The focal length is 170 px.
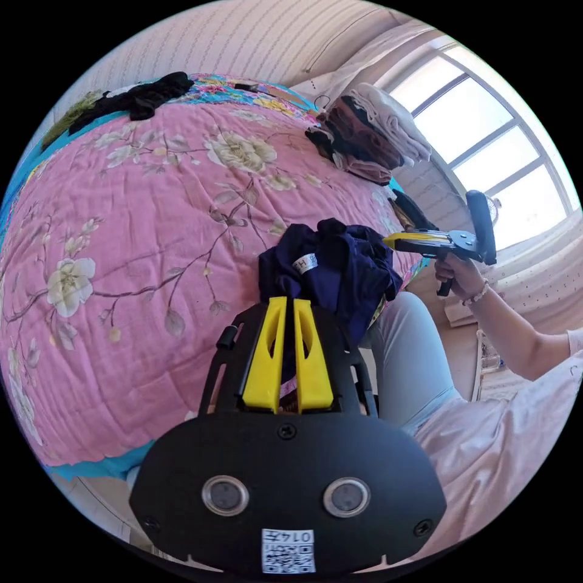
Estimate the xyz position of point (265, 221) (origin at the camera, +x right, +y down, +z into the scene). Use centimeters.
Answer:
(-5.1, -13.5, 28.6)

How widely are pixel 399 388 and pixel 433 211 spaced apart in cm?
167.1

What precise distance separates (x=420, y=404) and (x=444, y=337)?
67.46 inches

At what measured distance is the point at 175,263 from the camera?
19.9cm

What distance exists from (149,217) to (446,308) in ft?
6.759

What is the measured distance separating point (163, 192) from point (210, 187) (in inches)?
3.51

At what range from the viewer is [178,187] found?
0.232m

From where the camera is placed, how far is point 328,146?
1.614 feet

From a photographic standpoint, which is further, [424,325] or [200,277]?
[424,325]

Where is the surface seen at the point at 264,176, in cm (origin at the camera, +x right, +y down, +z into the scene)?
(-6.7, -27.3, 32.6)

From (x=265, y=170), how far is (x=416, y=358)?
1.944 ft

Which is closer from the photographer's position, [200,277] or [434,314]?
[200,277]

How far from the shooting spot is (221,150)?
30.6cm

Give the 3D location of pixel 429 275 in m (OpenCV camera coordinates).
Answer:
(1.388, -0.227, 1.424)

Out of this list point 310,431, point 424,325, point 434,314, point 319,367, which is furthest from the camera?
point 434,314

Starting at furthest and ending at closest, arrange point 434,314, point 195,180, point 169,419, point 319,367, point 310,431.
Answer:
point 434,314, point 195,180, point 169,419, point 319,367, point 310,431

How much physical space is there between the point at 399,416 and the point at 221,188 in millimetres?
613

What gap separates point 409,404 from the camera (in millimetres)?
292

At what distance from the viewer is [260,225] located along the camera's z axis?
0.280 meters

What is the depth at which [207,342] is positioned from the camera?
0.192 m

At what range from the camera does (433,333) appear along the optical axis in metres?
0.381

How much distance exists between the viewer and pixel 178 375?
16.5 cm

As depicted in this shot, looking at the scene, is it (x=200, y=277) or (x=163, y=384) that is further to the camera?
(x=200, y=277)
